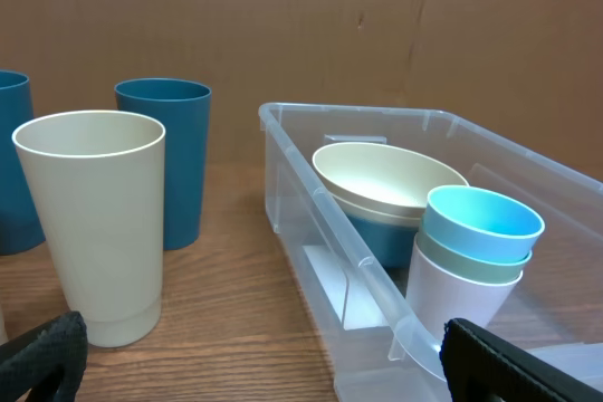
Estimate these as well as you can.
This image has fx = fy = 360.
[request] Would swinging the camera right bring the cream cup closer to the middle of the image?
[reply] No
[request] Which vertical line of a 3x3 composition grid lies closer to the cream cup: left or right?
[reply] Left
